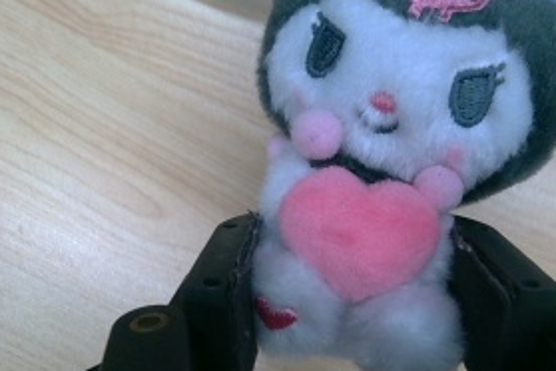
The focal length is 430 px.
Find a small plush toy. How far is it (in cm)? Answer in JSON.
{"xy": [417, 84], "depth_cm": 7.2}
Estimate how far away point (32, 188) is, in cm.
16.5
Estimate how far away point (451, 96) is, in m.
0.071
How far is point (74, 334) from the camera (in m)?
0.167
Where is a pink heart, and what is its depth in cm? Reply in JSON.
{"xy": [359, 228], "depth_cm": 7.2}
